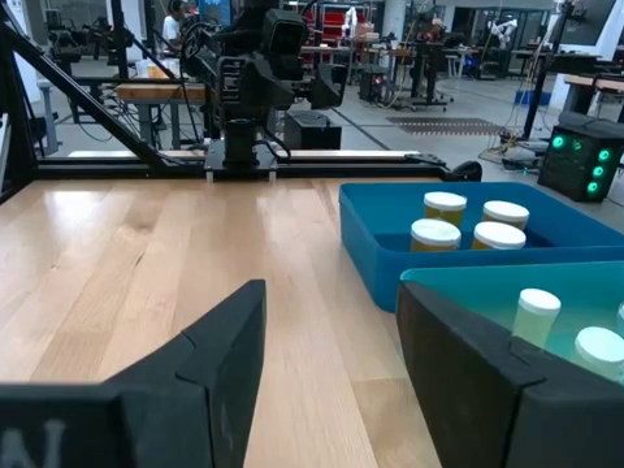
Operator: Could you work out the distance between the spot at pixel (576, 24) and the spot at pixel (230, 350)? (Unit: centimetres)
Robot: 372.5cm
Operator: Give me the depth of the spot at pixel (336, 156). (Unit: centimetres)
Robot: 76.1cm
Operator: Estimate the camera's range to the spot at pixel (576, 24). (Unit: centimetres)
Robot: 295.1cm
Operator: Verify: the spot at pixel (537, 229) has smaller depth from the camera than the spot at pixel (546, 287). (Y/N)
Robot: N
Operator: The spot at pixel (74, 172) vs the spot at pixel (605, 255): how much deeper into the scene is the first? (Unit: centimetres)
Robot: 25.7cm
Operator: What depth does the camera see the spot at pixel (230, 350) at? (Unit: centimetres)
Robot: 6.9cm
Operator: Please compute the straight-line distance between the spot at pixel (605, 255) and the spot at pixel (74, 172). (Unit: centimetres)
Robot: 70.8cm
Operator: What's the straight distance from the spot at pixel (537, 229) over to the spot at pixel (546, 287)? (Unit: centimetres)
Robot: 17.8cm
